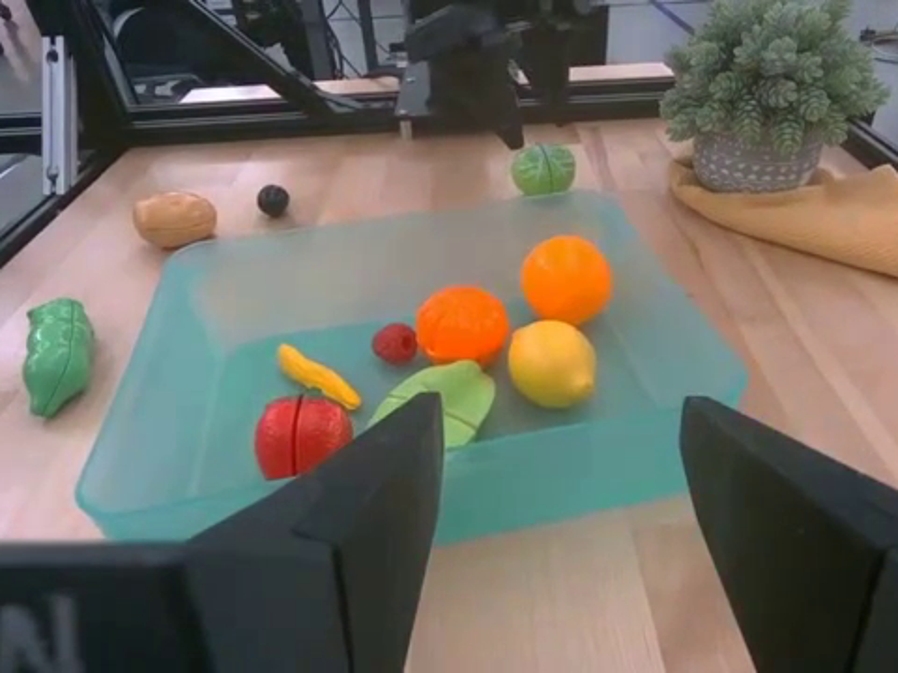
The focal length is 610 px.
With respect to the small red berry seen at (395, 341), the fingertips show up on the right side of the frame.
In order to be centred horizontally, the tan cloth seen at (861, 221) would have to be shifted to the left.
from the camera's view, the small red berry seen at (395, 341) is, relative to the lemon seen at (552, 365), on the left.
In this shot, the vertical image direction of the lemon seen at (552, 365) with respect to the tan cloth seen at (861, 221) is down.
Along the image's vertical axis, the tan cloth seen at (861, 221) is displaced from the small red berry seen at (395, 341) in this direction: up.
